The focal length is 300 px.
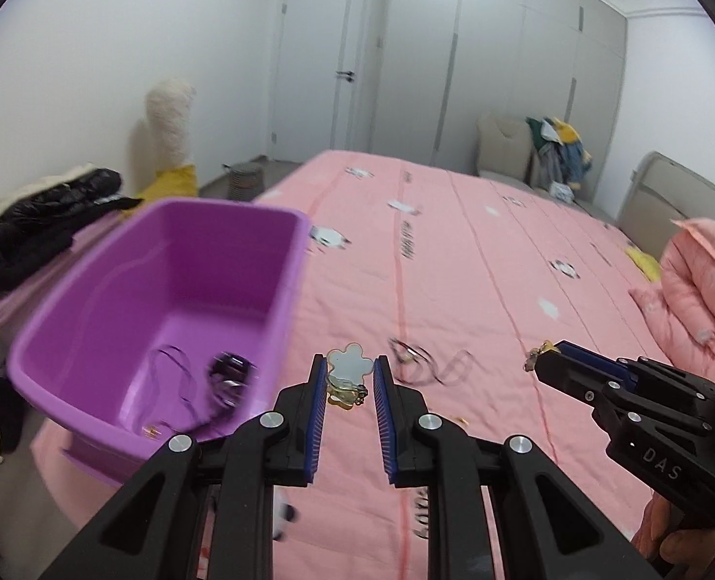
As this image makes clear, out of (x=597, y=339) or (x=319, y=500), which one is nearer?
(x=319, y=500)

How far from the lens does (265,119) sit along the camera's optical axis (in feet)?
8.62

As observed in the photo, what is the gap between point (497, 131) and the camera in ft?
5.67

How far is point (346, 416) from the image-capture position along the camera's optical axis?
1.203 feet

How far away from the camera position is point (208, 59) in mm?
1481

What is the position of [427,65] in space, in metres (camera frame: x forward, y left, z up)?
(1.698, -0.523, 1.651)

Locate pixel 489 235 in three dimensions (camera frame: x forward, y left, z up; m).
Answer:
(0.886, -0.426, 0.174)

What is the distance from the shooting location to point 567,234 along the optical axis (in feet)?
3.52

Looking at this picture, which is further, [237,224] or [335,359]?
[237,224]

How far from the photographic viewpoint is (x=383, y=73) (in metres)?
1.80

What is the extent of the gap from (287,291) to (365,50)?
2.88 metres

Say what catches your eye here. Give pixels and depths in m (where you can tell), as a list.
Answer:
- purple bin (165,275): 0.404 m
- white flower charm (349,364): 0.123 m
- white door (321,70): 2.285 m
- black jacket (43,226)
- ring (419,360)
- pink bedspread (473,265): 0.720 m

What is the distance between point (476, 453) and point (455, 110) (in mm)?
2374

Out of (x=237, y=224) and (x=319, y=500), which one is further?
(x=237, y=224)

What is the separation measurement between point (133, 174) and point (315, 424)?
1.89m

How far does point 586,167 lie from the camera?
1.61 metres

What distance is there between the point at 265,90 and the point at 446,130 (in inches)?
72.39

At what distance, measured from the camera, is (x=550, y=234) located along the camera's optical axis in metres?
1.03
